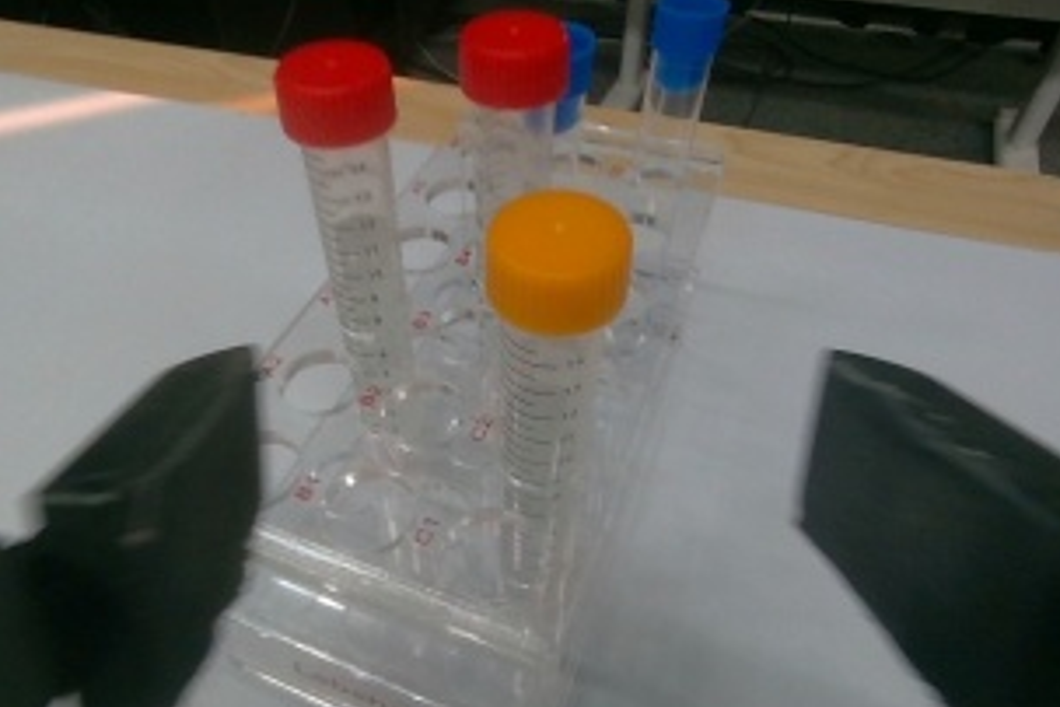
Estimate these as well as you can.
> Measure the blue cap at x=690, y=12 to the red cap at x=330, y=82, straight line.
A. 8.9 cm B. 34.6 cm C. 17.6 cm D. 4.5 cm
A. 8.9 cm
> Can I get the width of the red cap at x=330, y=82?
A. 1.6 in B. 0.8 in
B. 0.8 in
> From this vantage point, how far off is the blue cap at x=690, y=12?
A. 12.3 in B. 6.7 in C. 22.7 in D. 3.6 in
B. 6.7 in
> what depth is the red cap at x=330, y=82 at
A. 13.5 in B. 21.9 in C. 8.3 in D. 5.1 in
D. 5.1 in
